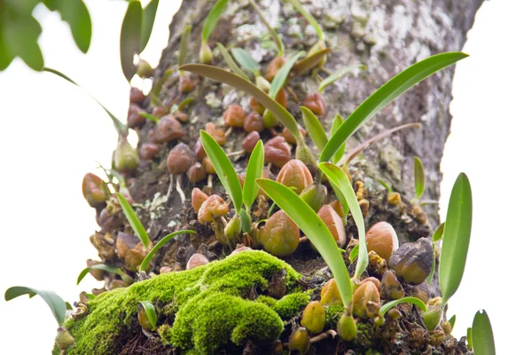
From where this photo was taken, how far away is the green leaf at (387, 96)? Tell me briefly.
Approximately 500 millimetres.

